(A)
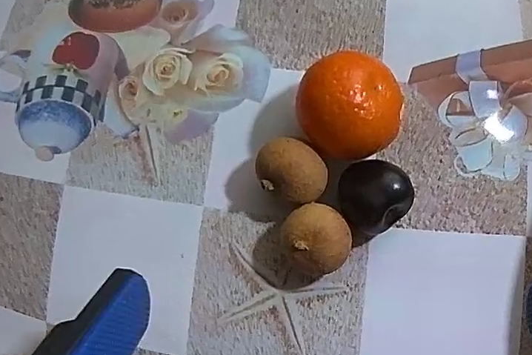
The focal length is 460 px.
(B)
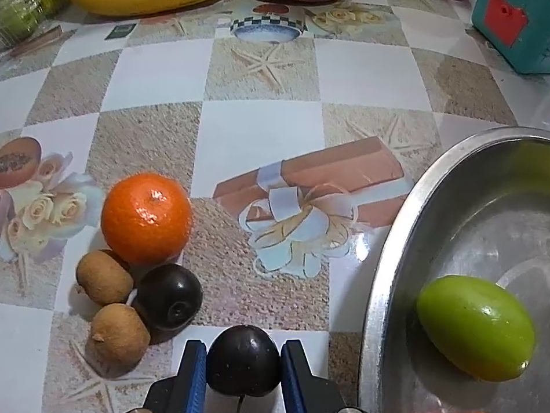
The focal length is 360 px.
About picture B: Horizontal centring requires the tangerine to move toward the right.
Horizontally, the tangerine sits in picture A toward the right.
